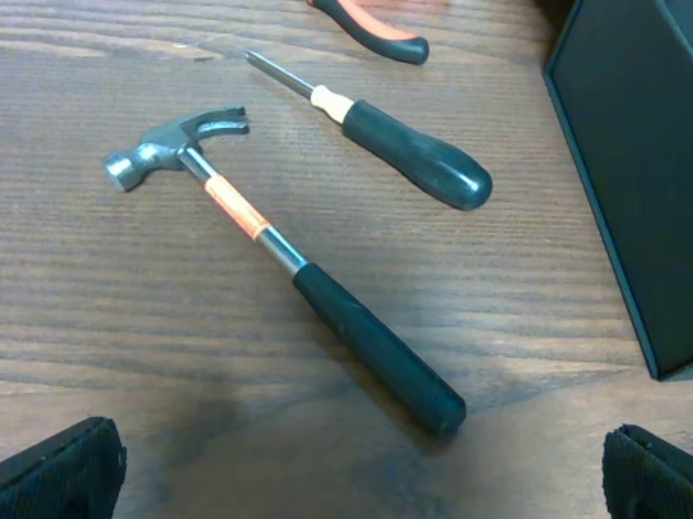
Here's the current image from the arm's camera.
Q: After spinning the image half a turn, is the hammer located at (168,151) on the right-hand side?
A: yes
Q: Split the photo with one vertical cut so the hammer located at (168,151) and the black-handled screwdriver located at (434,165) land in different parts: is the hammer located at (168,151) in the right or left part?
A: left
